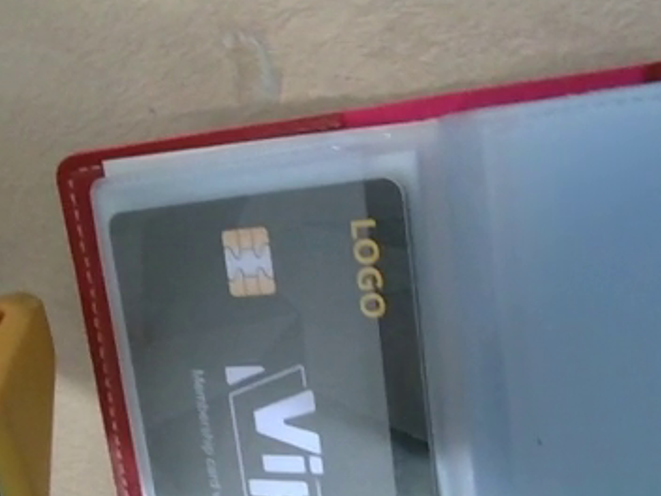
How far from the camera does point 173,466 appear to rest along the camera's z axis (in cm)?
13.3

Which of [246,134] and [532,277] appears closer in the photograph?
[532,277]

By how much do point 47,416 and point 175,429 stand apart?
0.02 meters

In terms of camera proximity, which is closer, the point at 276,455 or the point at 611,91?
the point at 611,91

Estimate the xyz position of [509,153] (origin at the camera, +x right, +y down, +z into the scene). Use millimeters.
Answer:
(25, -13, 105)

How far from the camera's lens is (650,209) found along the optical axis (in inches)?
3.87

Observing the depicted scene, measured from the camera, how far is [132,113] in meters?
0.14

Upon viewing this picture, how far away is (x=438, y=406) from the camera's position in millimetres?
111

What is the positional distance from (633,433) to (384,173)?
5.2 cm

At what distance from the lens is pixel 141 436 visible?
0.446 feet

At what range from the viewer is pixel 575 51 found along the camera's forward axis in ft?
0.34

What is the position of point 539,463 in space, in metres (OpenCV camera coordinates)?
(0.032, 0.032, 0.108)

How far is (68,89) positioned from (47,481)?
7.4 cm

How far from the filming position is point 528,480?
0.11m

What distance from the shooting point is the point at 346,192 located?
0.11 meters

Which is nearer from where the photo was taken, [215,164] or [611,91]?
[611,91]

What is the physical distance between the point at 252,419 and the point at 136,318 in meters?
0.03

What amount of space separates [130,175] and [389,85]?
0.05 m

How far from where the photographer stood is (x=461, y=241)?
0.11 meters

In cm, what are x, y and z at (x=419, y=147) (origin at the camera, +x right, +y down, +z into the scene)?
(1.3, -1.4, 10.9)

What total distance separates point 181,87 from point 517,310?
71 millimetres
